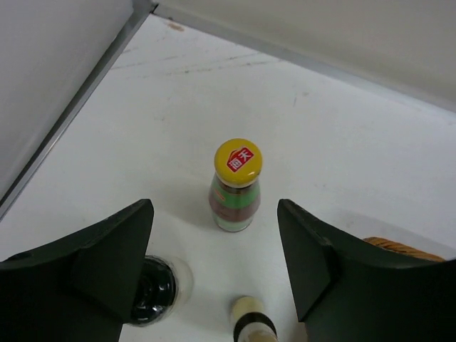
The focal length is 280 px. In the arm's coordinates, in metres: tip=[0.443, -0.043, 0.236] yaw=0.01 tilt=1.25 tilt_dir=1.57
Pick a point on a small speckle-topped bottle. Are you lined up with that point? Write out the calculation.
Small speckle-topped bottle: pixel (238, 159)
Spot straight below the gripper: (214, 250)
Offset right in the picture ≈ 0.016 m
Offset up in the picture ≈ 0.039 m
Picture right, in the arm's axes = (cos(yaw), sin(yaw)) = (cos(0.01), sin(0.01)) = (1.000, 0.010)
Picture up, in the arm's axes = (-sin(yaw), cos(yaw)) = (-0.010, 1.000)
Move = offset right × picture right + offset up × picture up = 0.016 × (1.000, 0.010) + 0.039 × (-0.010, 1.000) = (0.016, 0.039) m
Target = tip + move = (0.443, -0.043) + (0.016, 0.039) = (0.459, -0.004) m
Distance to move = √(0.016² + 0.039²) = 0.042 m
Lined up (within 0.02 m)? 0.042 ≥ 0.02, so no
